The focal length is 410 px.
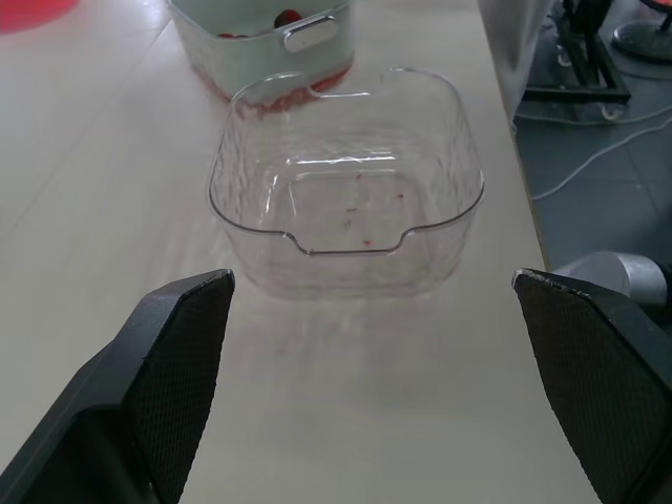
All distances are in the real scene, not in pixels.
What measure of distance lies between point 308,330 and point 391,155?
16.7 cm

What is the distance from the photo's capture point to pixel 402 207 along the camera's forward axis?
0.990ft

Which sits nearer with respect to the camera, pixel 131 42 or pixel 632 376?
pixel 632 376

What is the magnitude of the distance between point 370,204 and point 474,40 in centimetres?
28.8

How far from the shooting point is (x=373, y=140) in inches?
13.78

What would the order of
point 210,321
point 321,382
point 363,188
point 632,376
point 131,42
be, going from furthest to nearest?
1. point 131,42
2. point 363,188
3. point 321,382
4. point 210,321
5. point 632,376

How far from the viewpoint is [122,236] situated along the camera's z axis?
0.30 m

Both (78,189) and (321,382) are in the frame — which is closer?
(321,382)

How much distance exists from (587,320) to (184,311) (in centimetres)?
7.2

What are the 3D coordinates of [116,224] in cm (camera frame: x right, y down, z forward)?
(-16.6, -2.1, 30.6)

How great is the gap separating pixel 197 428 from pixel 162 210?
0.876 feet

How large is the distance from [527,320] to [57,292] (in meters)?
0.29

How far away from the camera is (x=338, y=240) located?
284 mm

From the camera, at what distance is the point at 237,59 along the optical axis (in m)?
0.34

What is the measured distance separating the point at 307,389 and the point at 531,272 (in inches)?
6.31

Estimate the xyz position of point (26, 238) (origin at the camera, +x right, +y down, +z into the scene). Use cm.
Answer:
(-23.1, -1.0, 30.3)

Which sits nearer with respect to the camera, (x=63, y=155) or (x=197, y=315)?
(x=197, y=315)

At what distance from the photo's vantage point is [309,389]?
0.727 feet

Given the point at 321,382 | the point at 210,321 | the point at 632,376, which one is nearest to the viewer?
the point at 632,376

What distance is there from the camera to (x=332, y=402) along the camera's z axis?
21.7 centimetres

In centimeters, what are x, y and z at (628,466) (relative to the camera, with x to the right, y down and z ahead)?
(4.5, 3.3, 6.3)

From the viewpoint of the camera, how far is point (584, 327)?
0.07 m

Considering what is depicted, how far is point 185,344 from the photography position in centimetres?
7.2
